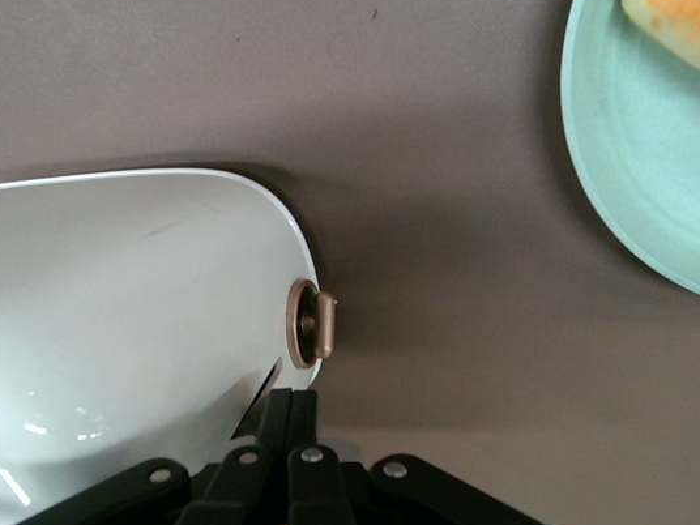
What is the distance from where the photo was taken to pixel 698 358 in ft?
0.782

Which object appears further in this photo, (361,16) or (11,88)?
(11,88)

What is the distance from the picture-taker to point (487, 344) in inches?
10.09

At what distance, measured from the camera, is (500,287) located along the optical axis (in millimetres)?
243

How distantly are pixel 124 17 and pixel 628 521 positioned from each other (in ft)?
1.207

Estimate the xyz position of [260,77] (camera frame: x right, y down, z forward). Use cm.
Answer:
(-4.0, -8.4, 22.4)

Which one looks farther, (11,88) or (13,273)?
(11,88)

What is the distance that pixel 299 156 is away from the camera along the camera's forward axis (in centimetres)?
23.5

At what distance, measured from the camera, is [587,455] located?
27.1 centimetres

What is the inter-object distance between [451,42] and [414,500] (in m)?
0.175

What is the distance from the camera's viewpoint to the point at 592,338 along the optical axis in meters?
0.244

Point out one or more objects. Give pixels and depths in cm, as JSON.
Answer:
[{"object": "round bronze knob", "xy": [314, 325], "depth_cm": 21.7}, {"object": "toaster", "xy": [105, 329], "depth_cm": 13.8}]

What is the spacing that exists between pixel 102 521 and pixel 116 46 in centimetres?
21.5

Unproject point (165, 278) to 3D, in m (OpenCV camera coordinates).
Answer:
(-0.060, 0.005, 0.162)

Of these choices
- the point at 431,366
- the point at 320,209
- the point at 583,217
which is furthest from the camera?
the point at 431,366

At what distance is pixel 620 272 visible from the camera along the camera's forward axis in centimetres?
22.9

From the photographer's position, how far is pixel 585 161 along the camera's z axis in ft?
0.641
